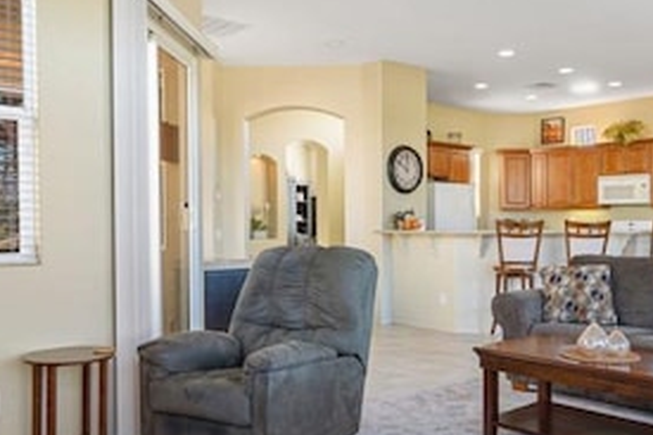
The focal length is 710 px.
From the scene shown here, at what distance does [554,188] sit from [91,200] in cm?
750

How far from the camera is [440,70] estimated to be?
7.71 meters

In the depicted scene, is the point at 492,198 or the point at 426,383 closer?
the point at 426,383

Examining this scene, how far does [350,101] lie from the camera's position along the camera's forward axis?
297 inches

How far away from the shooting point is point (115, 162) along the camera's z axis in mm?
3615

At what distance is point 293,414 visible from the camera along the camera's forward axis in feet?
9.77

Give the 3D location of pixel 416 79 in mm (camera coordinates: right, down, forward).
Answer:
(988, -1457, 7675)

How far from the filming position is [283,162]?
10641mm

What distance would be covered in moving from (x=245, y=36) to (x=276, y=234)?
4718 mm

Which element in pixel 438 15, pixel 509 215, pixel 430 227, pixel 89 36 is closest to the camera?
pixel 89 36

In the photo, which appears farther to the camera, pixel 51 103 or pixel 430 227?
pixel 430 227

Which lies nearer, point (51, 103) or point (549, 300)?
point (51, 103)

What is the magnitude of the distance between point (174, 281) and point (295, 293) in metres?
1.14

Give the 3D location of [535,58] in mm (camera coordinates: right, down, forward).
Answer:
(2106, -1578, 7097)

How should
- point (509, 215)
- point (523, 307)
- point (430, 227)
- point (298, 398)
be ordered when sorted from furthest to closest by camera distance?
point (509, 215)
point (430, 227)
point (523, 307)
point (298, 398)

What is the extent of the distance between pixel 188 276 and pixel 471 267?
3.36m

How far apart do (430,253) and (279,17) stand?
2.78 meters

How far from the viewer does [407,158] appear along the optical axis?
25.0 ft

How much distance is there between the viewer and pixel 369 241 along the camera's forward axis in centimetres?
754

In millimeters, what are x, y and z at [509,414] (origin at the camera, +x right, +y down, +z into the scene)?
(970, 1042, 3633)

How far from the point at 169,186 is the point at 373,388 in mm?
1863

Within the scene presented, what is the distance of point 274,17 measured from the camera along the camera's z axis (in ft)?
19.6
